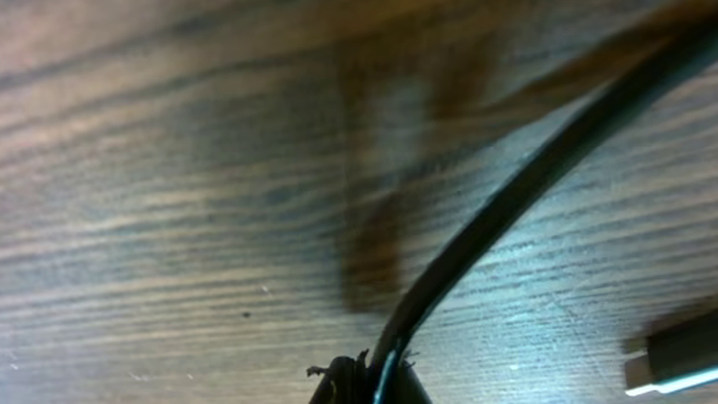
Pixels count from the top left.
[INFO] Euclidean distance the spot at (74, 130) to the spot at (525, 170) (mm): 74
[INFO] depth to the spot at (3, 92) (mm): 73
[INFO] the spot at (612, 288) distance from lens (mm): 84
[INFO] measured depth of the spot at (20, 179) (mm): 87
